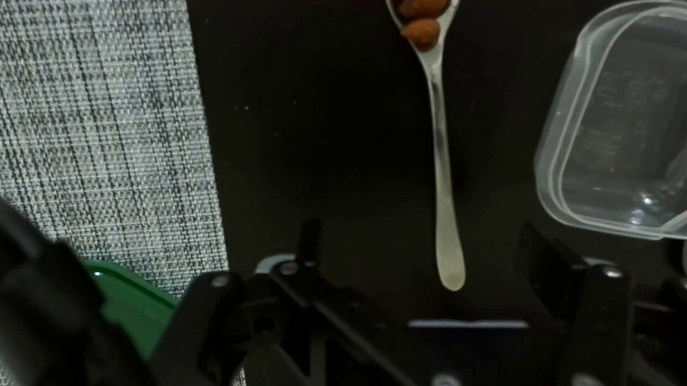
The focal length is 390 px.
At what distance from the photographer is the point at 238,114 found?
17.2 centimetres

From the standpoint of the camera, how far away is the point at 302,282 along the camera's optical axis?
0.112 metres

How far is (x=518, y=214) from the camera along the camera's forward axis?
19.8cm

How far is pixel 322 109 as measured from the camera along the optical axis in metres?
0.174

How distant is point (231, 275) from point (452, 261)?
0.126 metres

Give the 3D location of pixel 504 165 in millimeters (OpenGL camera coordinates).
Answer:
(76, 14, -189)

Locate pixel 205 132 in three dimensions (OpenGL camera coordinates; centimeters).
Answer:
(-6.2, 2.7, -17.4)

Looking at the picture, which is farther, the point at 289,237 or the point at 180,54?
the point at 289,237

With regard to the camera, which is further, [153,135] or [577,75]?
[153,135]

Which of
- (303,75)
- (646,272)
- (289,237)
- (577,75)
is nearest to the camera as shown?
(577,75)

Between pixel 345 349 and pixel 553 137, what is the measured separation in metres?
0.120

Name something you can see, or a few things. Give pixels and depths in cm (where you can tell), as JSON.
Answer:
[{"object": "spoon", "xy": [443, 161], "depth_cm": 18.6}, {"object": "see-through square container", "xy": [628, 123]}, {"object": "green lid", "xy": [134, 305], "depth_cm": 19.1}, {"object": "table", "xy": [322, 134], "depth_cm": 17.8}, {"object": "grey placemat", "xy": [107, 134], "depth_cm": 17.1}, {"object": "pale strip", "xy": [466, 324]}]

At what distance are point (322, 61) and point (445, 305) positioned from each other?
140 millimetres

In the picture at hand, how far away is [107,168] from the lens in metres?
0.175

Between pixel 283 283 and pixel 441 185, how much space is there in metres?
0.105

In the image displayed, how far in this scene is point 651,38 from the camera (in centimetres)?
16.7

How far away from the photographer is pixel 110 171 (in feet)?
0.576

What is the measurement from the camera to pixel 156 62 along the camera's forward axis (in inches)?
6.40
